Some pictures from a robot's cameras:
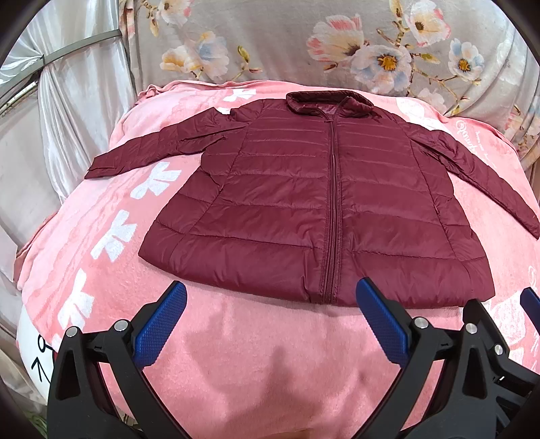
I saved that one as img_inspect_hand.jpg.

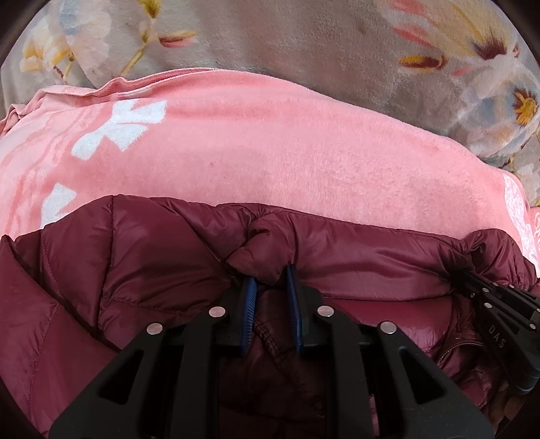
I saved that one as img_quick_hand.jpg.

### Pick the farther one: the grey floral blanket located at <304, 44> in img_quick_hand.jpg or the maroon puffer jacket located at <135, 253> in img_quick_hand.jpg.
The grey floral blanket

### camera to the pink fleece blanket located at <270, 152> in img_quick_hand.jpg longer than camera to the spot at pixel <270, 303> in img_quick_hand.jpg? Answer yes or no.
Yes

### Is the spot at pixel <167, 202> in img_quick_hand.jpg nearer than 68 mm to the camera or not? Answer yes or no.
No

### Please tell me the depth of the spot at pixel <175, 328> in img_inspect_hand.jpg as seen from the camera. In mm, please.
Approx. 190 mm

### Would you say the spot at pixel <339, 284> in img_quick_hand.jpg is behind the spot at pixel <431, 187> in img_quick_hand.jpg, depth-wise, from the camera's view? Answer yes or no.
No

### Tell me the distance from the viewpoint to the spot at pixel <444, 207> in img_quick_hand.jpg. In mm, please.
Approx. 135 mm

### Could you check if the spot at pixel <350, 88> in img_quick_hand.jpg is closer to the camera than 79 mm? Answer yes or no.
No

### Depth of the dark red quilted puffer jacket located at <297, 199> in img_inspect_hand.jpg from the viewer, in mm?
Approx. 273 mm

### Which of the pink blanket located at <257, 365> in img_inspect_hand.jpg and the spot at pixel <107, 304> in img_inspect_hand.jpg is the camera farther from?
The spot at pixel <107, 304> in img_inspect_hand.jpg

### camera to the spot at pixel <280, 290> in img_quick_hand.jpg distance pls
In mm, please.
Approx. 103 mm

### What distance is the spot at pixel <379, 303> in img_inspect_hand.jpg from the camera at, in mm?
Approx. 81 mm

